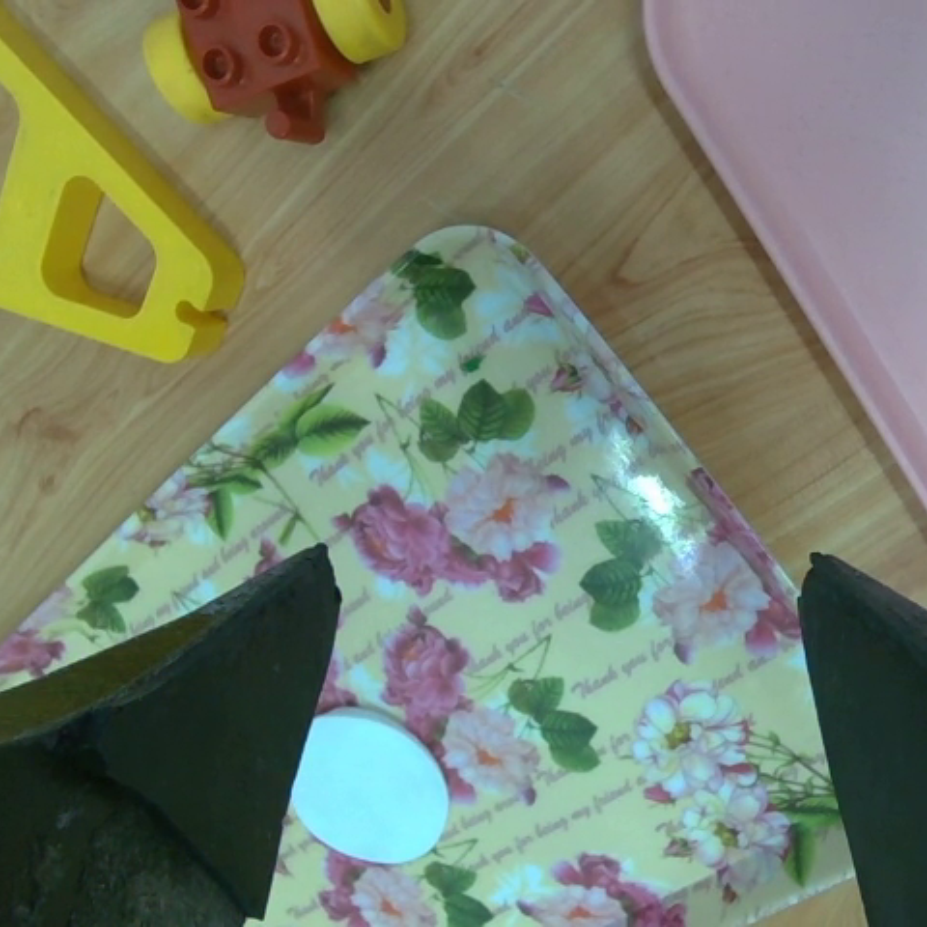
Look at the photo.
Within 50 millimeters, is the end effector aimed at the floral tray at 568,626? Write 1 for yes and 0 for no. 0
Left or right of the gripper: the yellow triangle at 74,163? left
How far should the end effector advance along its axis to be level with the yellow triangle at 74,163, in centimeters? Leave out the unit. 13.0
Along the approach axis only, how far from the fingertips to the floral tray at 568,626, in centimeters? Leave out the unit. 4.0
